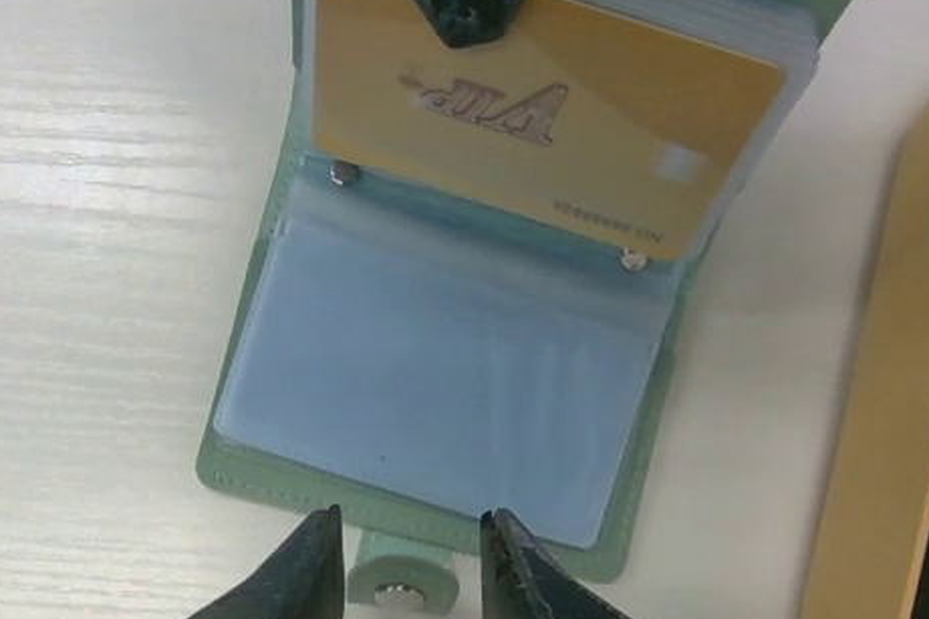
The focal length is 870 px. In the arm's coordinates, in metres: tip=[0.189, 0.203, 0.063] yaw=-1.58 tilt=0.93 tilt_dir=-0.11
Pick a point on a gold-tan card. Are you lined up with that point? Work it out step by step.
Gold-tan card: pixel (581, 121)
Where the gripper would land if lowered straight down: (379, 507)
Offset right in the picture: about 0.033 m
Offset up in the picture: about 0.074 m
Picture right, in the arm's axes = (cos(yaw), sin(yaw)) = (cos(-1.58), sin(-1.58)) = (-0.009, -1.000)
Picture up, in the arm's axes = (-sin(yaw), cos(yaw)) = (1.000, -0.009)
Move = offset right * picture right + offset up * picture up = 0.033 * (-0.009, -1.000) + 0.074 * (1.000, -0.009) = (0.074, -0.034) m
Target = tip + move = (0.189, 0.203) + (0.074, -0.034) = (0.263, 0.169) m
Distance to move = sqrt(0.074^2 + (-0.034)^2) = 0.081 m
Lined up (within 0.02 m)? 0.081 >= 0.02, so no
